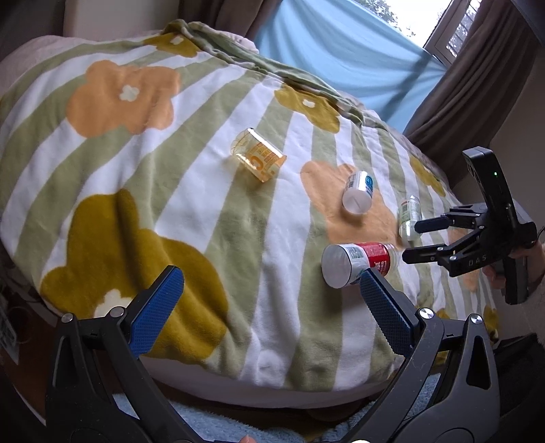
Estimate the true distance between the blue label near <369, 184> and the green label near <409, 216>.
The distance of the blue label near <369, 184> from the green label near <409, 216> is about 134 mm.
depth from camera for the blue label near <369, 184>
From where the picture was taken, the blue label near <369, 184> is about 391 mm away.
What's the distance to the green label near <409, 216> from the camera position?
In camera coordinates, the green label near <409, 216> has a depth of 406 mm.
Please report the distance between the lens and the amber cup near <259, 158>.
The z-distance from the camera to the amber cup near <259, 158> is 321 mm.
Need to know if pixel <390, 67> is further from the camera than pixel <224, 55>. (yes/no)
Yes
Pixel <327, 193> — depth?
The estimated depth of pixel <327, 193> from the camera is 408 mm.
